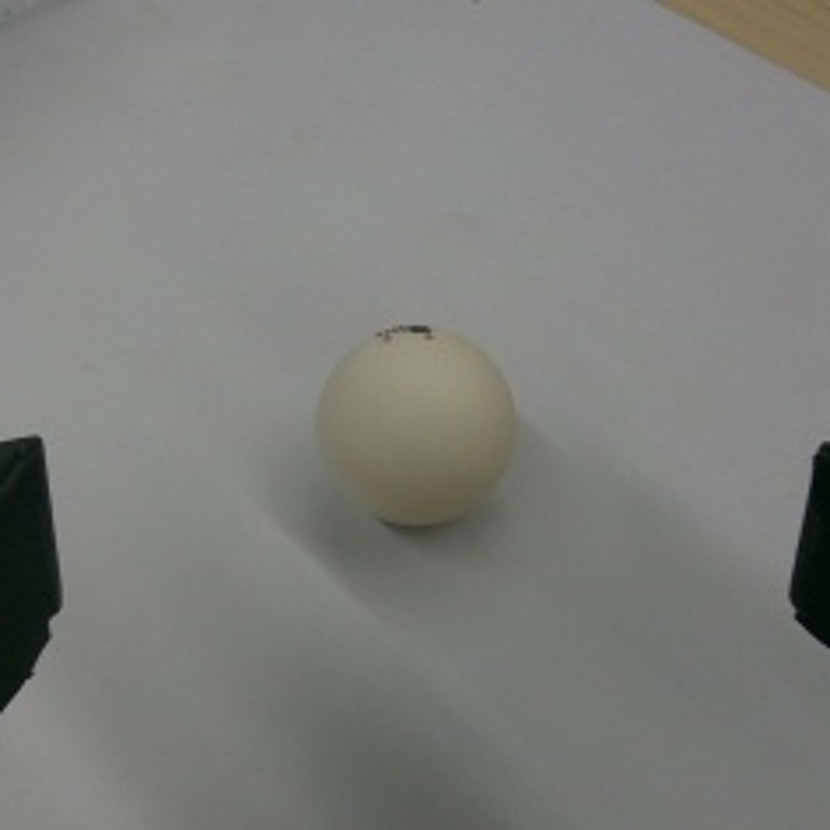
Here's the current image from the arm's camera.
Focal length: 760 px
The distance between the lens and the white ball near x=415, y=404 is 14 cm.
The white ball near x=415, y=404 is roughly 4 cm across.
